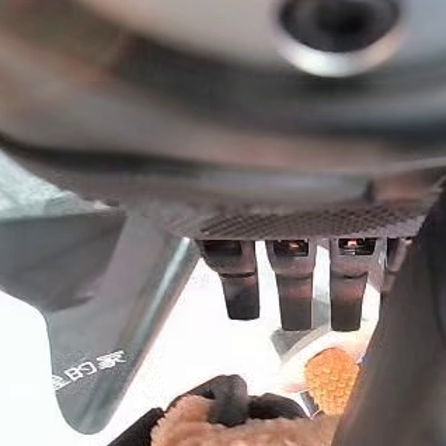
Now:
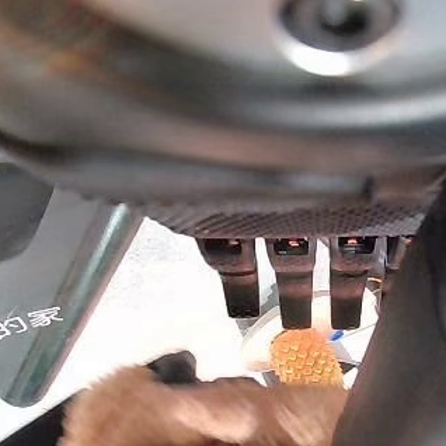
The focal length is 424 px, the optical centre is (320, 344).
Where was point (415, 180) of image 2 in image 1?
on the gripper
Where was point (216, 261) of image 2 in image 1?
on the gripper
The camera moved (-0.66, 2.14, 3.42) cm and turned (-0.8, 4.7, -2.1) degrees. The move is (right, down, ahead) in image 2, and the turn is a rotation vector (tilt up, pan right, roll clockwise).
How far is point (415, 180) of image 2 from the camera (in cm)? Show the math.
In image 1: it moves with the camera, so can't triangulate
Depth ≈ 6.3 cm
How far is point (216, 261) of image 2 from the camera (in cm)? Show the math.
In image 1: it moves with the camera, so can't triangulate
Depth ≈ 14.7 cm
